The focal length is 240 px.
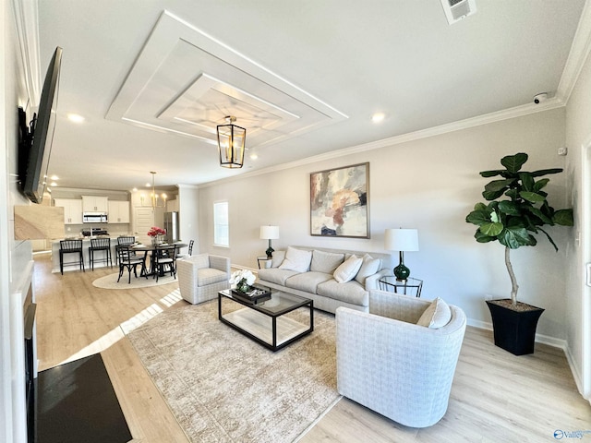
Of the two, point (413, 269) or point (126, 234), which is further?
point (126, 234)

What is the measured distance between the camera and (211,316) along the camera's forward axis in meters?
3.59

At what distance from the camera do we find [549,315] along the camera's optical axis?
2740 millimetres

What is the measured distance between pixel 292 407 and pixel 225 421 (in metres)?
0.50

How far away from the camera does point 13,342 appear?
0.80 meters

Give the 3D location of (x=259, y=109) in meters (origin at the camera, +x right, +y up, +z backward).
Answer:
(-0.43, 1.32, -2.84)

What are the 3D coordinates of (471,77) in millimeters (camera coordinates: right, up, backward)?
(1624, 1326, -2232)

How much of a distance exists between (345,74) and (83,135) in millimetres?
3799

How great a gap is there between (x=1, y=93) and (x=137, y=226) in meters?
10.6

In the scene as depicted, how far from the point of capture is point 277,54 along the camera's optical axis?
74.7 inches

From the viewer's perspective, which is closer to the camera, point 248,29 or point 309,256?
point 248,29

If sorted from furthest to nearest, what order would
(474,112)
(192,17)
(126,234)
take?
(126,234)
(474,112)
(192,17)

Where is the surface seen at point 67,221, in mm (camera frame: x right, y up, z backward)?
(-7950, 16, -8445)

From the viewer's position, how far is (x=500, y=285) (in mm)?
3035

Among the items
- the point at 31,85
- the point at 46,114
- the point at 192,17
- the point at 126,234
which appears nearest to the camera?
the point at 46,114

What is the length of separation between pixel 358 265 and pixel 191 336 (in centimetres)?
249

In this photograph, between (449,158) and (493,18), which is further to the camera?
(449,158)

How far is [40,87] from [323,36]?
2.52m

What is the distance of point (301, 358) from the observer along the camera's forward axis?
251cm

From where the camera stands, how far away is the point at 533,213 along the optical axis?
8.16 feet

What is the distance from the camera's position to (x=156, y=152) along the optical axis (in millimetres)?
4473

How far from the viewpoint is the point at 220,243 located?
7.92 meters

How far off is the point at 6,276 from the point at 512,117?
4.36 meters
